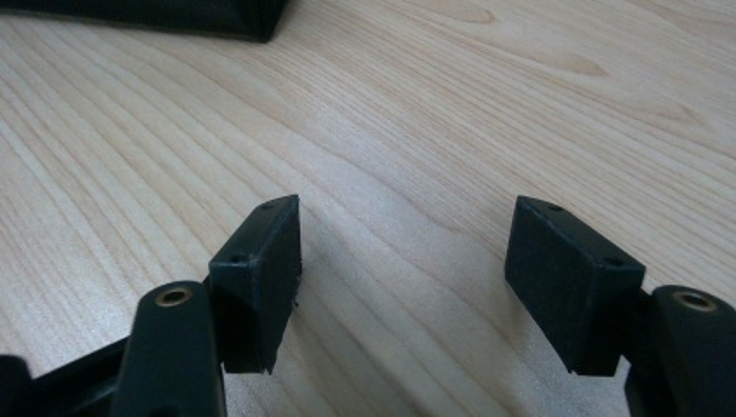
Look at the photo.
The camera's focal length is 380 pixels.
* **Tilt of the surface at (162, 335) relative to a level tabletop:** 39°
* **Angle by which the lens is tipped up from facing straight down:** 30°
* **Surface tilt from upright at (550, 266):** 5°
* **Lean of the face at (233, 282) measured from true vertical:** 43°
